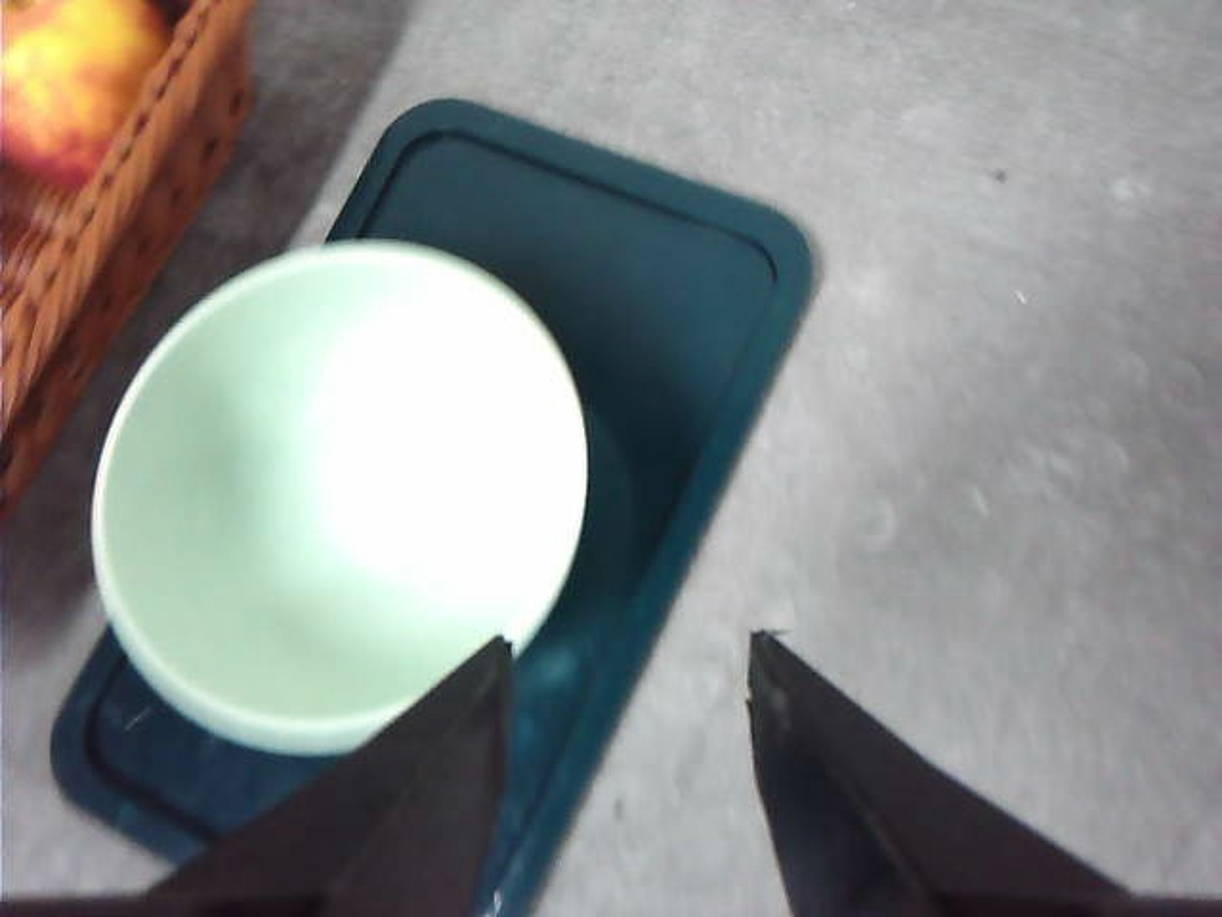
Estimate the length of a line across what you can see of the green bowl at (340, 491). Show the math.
True size ≈ 13.4 cm
Edge pixels: (111, 619), (561, 355)
Size in pixels = √((561 - 111)² + (619 - 355)²) = 522 px
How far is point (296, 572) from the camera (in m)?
0.27
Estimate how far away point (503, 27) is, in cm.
32.7
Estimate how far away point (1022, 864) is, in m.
0.07
